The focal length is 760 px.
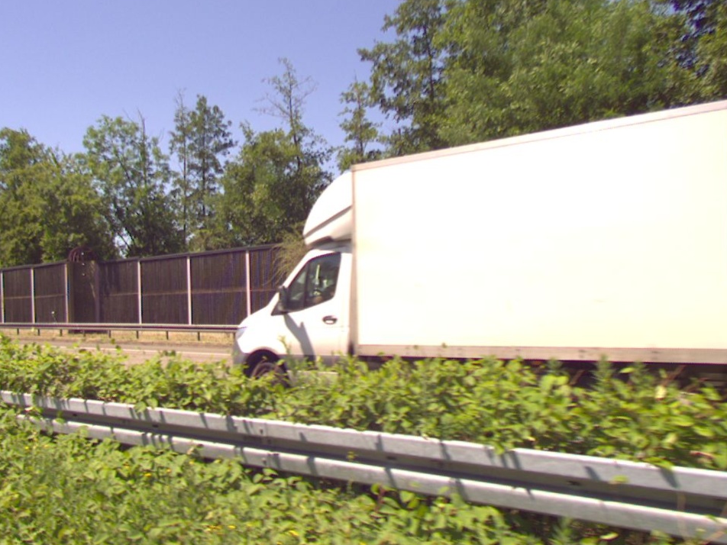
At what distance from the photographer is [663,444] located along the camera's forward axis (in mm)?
3535

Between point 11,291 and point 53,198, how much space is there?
6.82 m

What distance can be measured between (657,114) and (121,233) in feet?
116

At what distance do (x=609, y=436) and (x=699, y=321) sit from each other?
12.8ft

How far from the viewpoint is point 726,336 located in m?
7.40

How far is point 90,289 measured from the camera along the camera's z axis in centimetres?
3875

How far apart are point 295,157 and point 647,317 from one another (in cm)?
2669

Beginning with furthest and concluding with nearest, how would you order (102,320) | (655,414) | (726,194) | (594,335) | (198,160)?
(198,160) > (102,320) > (594,335) > (726,194) > (655,414)

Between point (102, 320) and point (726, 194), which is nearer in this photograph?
point (726, 194)

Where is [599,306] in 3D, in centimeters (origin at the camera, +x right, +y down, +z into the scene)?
(230, 34, 801)

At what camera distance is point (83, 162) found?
4112 cm

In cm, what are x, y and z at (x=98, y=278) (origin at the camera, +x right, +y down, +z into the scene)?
(-1399, 26, 3861)

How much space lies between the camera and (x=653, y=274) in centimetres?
775

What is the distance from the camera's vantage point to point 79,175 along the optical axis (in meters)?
46.2

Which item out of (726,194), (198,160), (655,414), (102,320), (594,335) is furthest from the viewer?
(198,160)

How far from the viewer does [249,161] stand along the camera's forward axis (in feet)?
113

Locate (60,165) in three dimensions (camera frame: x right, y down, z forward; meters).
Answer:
(-19.31, -6.67, 46.51)

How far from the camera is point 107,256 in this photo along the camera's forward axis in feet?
137

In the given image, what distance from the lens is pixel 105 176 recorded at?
38.0 meters

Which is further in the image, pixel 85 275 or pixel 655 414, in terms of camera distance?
pixel 85 275

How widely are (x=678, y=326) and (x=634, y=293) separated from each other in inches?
19.2

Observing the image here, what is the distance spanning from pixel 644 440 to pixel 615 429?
132 mm

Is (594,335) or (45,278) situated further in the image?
(45,278)
